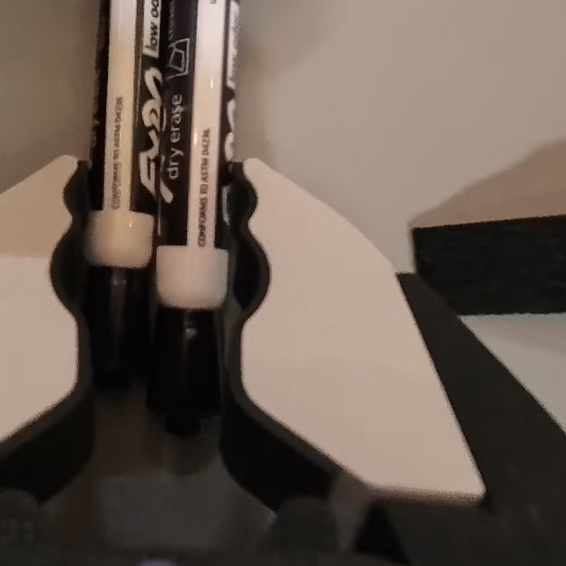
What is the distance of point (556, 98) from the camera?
0.497 ft

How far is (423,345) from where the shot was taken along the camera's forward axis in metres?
0.090

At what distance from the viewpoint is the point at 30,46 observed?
143 mm

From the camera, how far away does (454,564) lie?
6.7cm

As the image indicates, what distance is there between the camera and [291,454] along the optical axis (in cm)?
7.4
